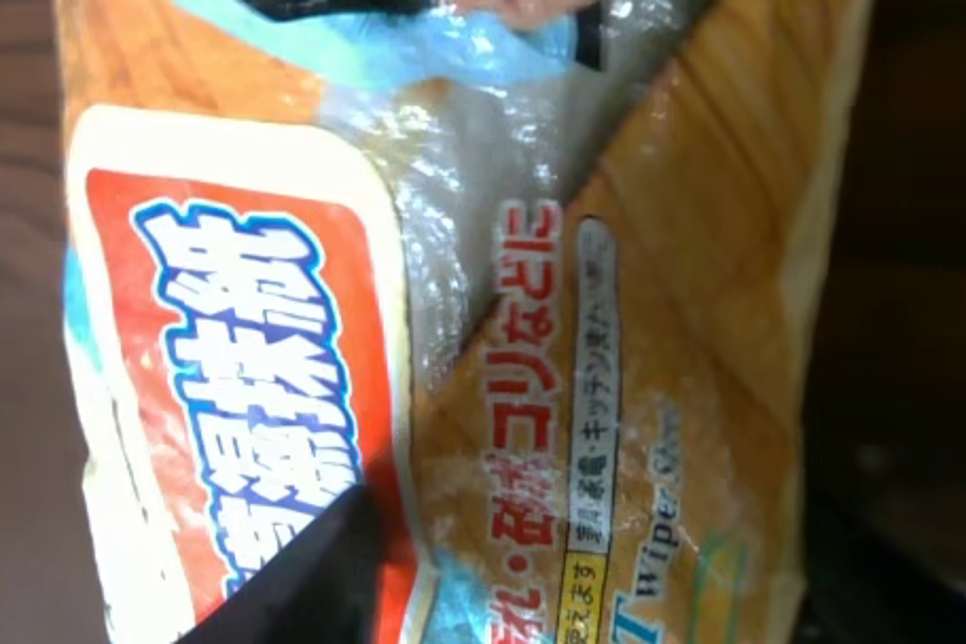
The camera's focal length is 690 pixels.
Need to align with the packet: what's my horizontal and vertical correction, in inches? Round it.
Answer: To face the packet head-on, the hand should translate 0 in to the left and 2 in up.
What's the z-distance of the packet from the camera, in inches? Round it.
Answer: From where the picture was taken, the packet is about 3 in away.
